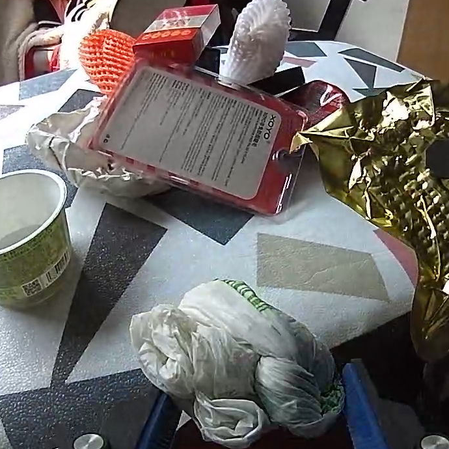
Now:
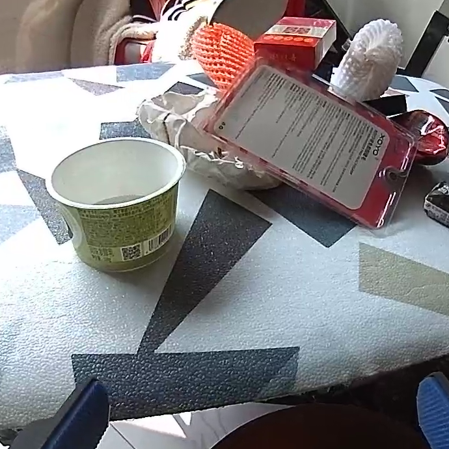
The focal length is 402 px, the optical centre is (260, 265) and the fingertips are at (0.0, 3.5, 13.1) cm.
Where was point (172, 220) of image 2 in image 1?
[67, 247]
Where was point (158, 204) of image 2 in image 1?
[45, 239]
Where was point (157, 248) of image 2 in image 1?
[57, 278]
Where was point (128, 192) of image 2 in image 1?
[23, 226]
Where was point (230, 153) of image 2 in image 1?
[118, 166]
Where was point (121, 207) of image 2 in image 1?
[9, 251]
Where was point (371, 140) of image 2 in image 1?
[261, 123]
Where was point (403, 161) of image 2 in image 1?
[296, 139]
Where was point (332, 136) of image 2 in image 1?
[219, 128]
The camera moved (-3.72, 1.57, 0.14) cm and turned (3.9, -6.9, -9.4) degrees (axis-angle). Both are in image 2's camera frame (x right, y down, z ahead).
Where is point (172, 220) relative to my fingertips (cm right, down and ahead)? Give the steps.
Match in image 1: (67, 247)
Lens distortion: too large to triangulate
Depth ≈ 24.3 cm
Right of the camera = (x − centre x) × depth / focal length = (172 − 260) × 24.3 / 402 = -5.3 cm
Down from the camera = (y − centre y) × depth / focal length = (220 − 265) × 24.3 / 402 = -2.7 cm
From the fingertips = (right, down, depth) − fingertips = (-5.3, -2.7, 24.3) − (0.0, 3.5, 13.1) = (-5.3, -6.2, 11.2) cm
Would closing now pinch that exact spot? no
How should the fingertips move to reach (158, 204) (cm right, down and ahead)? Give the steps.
Match in image 1: (45, 239)
Lens distortion: too large to triangulate
Depth ≈ 21.5 cm
Right of the camera = (x − centre x) × depth / focal length = (158 − 260) × 21.5 / 402 = -5.5 cm
Down from the camera = (y − centre y) × depth / focal length = (204 − 265) × 21.5 / 402 = -3.3 cm
From the fingertips = (right, down, depth) − fingertips = (-5.5, -3.3, 21.5) − (0.0, 3.5, 13.1) = (-5.5, -6.8, 8.4) cm
Would closing now pinch that exact spot? no
